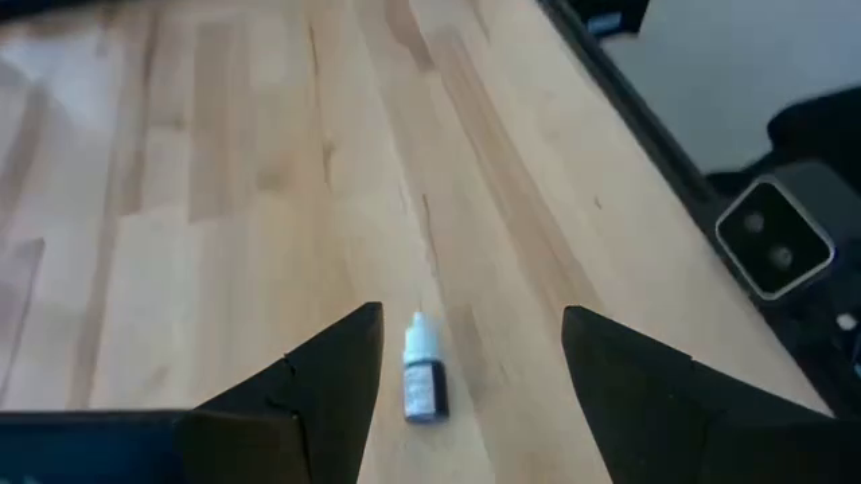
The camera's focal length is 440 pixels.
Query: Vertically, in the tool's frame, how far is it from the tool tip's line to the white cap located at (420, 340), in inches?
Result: 2.0 inches down
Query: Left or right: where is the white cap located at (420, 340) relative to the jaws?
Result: left
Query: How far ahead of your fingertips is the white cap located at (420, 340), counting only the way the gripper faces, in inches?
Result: 2.9 inches
